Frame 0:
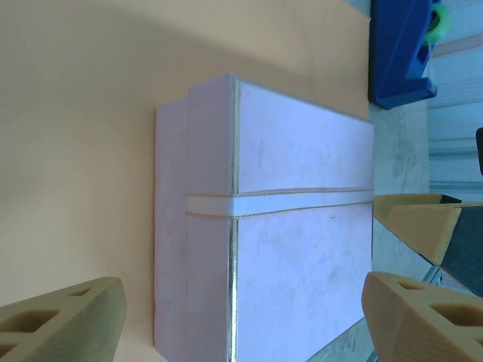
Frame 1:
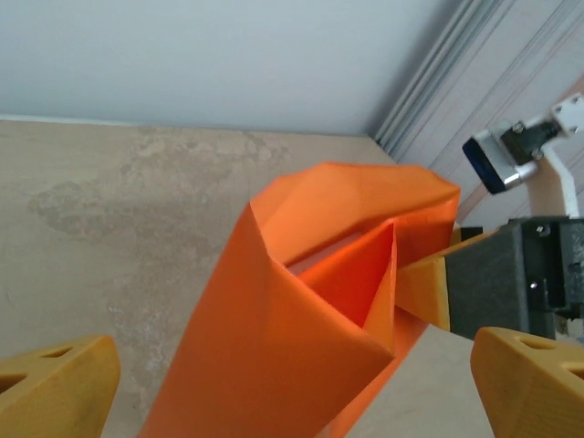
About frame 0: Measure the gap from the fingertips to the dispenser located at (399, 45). approx. 0.39 m
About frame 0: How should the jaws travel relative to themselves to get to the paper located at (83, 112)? left: 0.08 m, up: 0.04 m, forward: 0.08 m
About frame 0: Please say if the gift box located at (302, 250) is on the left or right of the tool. right
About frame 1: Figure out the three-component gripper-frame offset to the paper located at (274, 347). left: 0.01 m, down: 0.01 m, forward: 0.01 m
